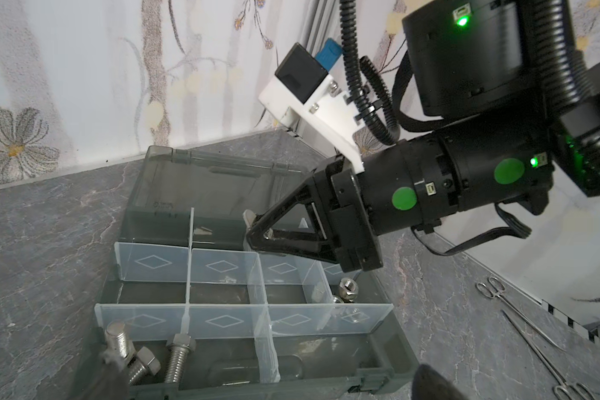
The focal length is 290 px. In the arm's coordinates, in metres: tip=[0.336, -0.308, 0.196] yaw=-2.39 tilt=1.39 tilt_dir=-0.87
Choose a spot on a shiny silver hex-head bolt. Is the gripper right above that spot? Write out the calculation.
Shiny silver hex-head bolt: at (180, 343)
Where the gripper would land: below the image
Gap right in the image ≈ -0.038 m
Gap up in the image ≈ 0.089 m
Image right, in the arm's axes = (cos(yaw), sin(yaw)) = (cos(-2.39), sin(-2.39)) = (-0.731, -0.683)
Image up, in the arm's axes = (-sin(yaw), cos(yaw)) = (0.683, -0.731)
Move = gap right · image right + gap up · image up = -0.038 · (-0.731, -0.683) + 0.089 · (0.683, -0.731) = (0.089, -0.039) m
Target = tip + move = (0.336, -0.308) + (0.089, -0.039) = (0.425, -0.347) m
Length of the move = √(0.089² + (-0.039)²) = 0.097 m
Lined up (within 0.02 m)? 0.097 ≥ 0.02, so no
